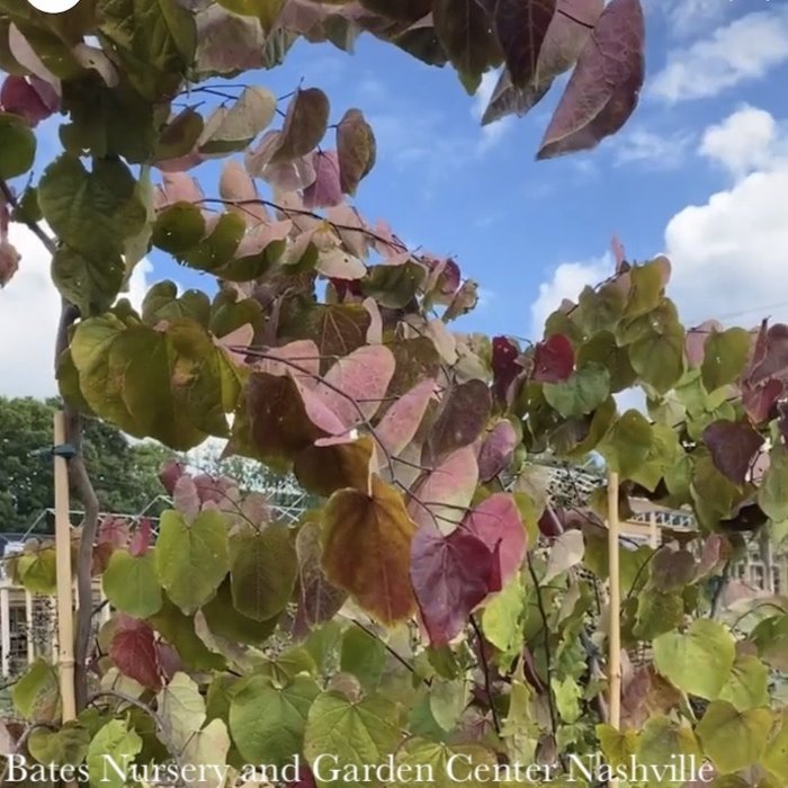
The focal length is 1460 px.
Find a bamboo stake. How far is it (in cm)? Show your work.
Location: (63, 578)
Edges: (59, 411), (68, 719)
Size in pixels = sqrt((68 - 59)^2 + (719 - 411)^2) = 308 px
Actual size: about 32.5 cm
Distance = focal length * actual size / size in pixels = 1460 * 32.5 / 308 = 154.1 cm
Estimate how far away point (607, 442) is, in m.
2.11
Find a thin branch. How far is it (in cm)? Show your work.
Location: (546, 643)
Edges: (528, 553), (555, 735)
Size in pixels = sqrt((555 - 528)^2 + (735 - 553)^2) = 184 px
Actual size: about 27.1 cm
Distance = focal length * actual size / size in pixels = 1460 * 27.1 / 184 = 215.0 cm
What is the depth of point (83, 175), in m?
1.32
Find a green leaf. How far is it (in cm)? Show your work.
Location: (91, 205)
Edges: (46, 168), (131, 235)
Size in pixels = sqrt((131 - 46)^2 + (235 - 168)^2) = 108 px
Actual size: about 9.7 cm
Distance = focal length * actual size / size in pixels = 1460 * 9.7 / 108 = 131.1 cm
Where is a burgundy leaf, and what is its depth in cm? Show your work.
Location: (448, 580)
Edges: (444, 645), (455, 530)
Size in pixels = sqrt((455 - 444)^2 + (645 - 530)^2) = 116 px
Actual size: about 9.7 cm
Distance = focal length * actual size / size in pixels = 1460 * 9.7 / 116 = 122.1 cm
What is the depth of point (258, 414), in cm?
128.3
